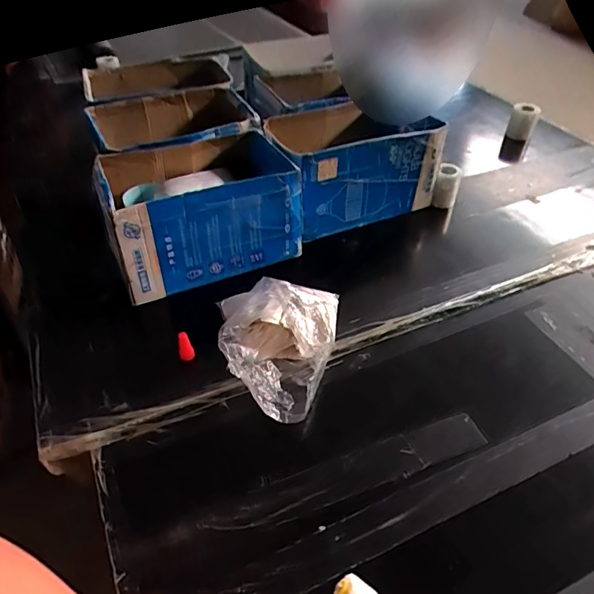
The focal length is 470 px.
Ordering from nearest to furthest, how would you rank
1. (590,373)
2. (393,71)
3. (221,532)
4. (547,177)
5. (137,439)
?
(221,532) < (137,439) < (590,373) < (547,177) < (393,71)

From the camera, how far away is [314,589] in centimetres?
42.8

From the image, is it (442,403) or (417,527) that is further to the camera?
(442,403)

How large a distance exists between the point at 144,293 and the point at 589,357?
0.614 meters

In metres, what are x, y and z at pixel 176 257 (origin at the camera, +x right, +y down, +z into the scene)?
(-0.171, -0.056, 0.671)

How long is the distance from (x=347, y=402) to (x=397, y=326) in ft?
0.481

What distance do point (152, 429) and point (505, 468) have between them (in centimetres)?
39.4

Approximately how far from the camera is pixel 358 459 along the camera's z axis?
516 millimetres

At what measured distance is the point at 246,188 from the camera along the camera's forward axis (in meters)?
0.652

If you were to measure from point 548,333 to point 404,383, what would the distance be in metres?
0.231

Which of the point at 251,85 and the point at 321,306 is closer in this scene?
the point at 321,306

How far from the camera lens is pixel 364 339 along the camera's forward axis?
2.098 feet

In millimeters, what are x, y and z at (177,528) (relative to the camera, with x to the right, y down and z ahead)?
(-118, 228, 466)

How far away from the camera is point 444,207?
88.9 centimetres

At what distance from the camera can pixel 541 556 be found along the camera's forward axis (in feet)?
1.469

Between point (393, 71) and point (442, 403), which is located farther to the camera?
point (393, 71)

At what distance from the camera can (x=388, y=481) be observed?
1.637 feet

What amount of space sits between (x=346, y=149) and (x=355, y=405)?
39.7 cm

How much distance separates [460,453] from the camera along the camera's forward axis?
52.6 cm

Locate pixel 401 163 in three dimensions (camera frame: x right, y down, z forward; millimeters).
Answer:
(176, -224, 795)

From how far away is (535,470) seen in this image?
0.513 m

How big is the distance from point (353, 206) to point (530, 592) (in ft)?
1.893

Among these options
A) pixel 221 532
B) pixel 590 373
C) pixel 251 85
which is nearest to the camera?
pixel 221 532
